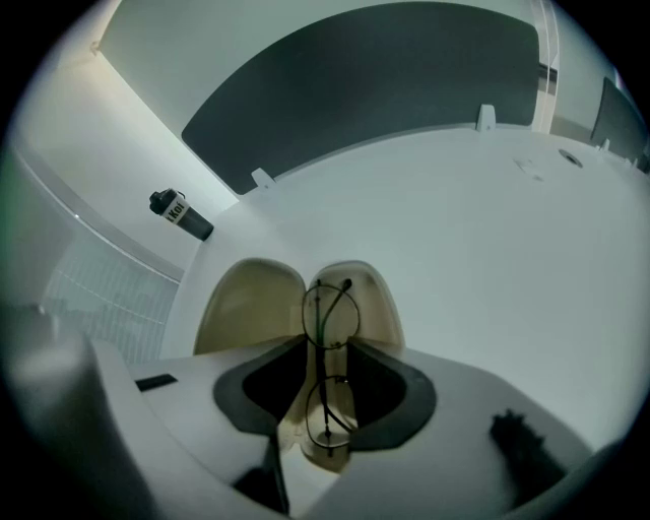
> How far into the scene is the point at (414, 282), counting from the camera?
5.4 in.
> Need the farther of the point at (301, 161) and the point at (230, 200) from the camera.
The point at (230, 200).
> how far is the point at (262, 201) from the point at (230, 200) in real life
11.1 in.
> how far away is the point at (321, 165) from the point at (256, 220)
7.9 in.
> I'm trying to figure out if the point at (262, 201) or the point at (251, 230) is closer to the camera. Which?
The point at (251, 230).
> What's the range from the camera to the point at (321, 165)?
13.0 in.
